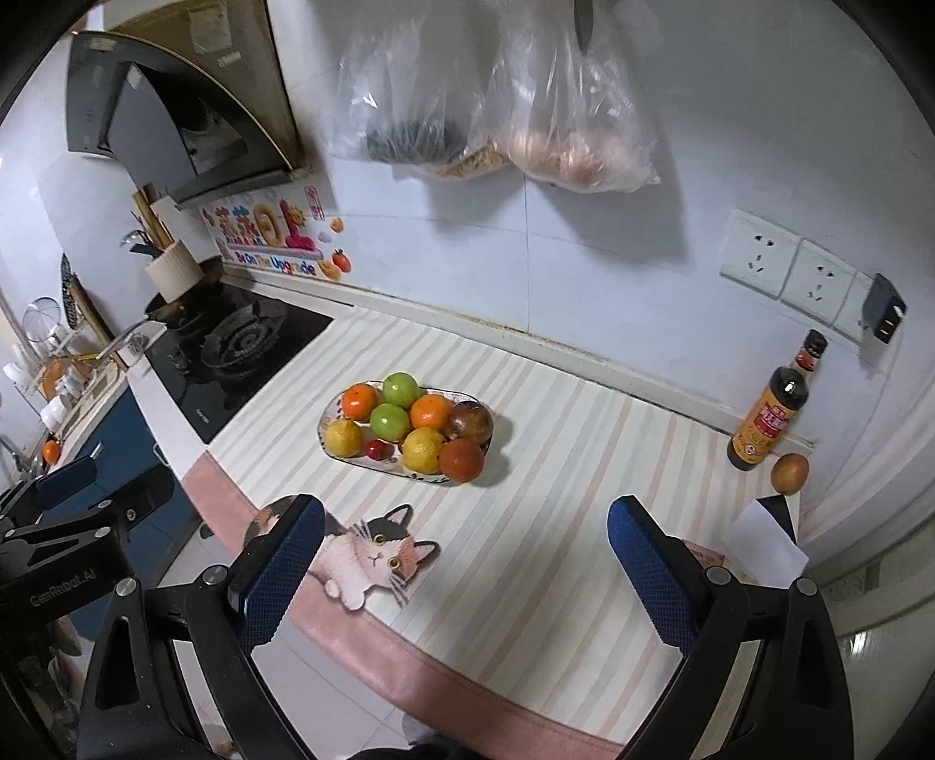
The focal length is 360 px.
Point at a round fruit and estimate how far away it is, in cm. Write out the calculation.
Position in the image: (462, 458)
Endpoints: (440, 453), (482, 468)
Apparent size = sqrt((482 - 440)^2 + (468 - 453)^2) = 45 px
True size: about 5.3 cm
Depth = focal length * true size / apparent size = 360 * 5.3 / 45 = 42.4 cm
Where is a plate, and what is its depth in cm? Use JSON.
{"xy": [391, 465], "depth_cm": 50.1}
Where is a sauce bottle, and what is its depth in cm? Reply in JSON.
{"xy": [745, 444], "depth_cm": 40.2}
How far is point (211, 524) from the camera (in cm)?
46.6
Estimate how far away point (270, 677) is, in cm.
85.5
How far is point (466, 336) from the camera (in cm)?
67.5
